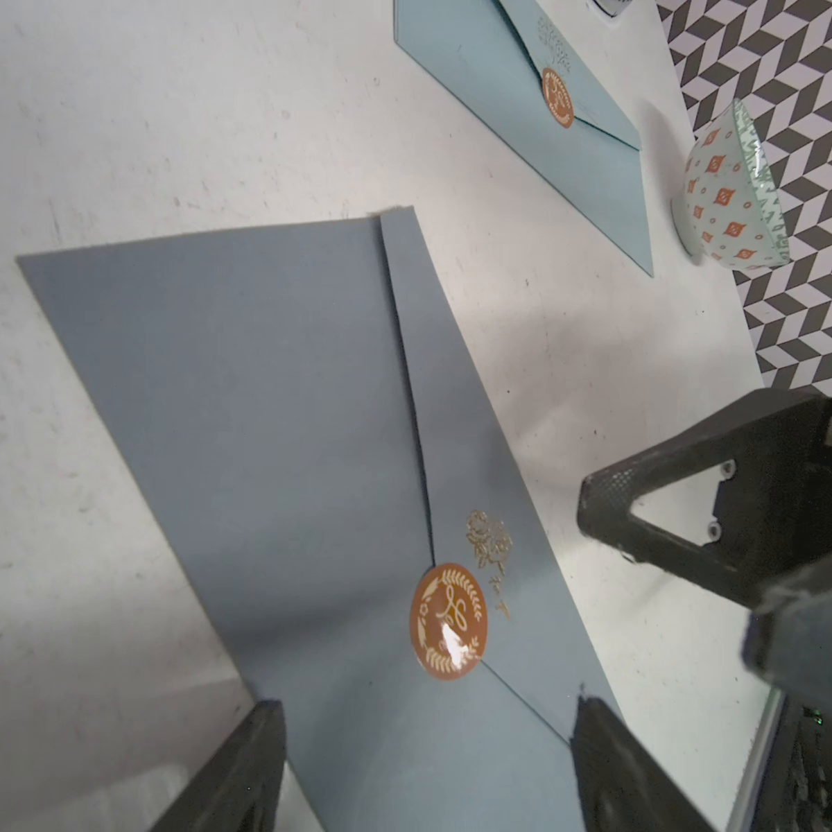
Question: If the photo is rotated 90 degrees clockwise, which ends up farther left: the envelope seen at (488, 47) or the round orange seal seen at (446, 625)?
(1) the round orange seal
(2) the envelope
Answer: (1)

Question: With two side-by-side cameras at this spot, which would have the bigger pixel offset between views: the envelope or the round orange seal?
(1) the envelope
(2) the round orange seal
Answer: (2)

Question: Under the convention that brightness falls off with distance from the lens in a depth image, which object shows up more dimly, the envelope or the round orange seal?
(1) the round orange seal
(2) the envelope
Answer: (2)

